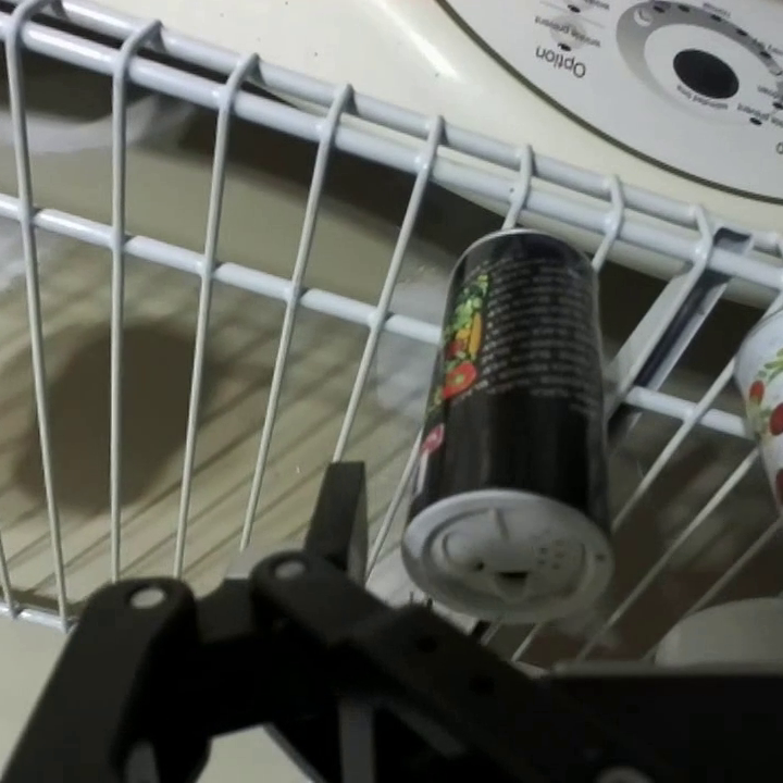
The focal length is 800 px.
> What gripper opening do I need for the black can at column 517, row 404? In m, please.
0.038 meters, roughly.
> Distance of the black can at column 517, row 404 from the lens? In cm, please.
Estimated at 15.7 centimeters.
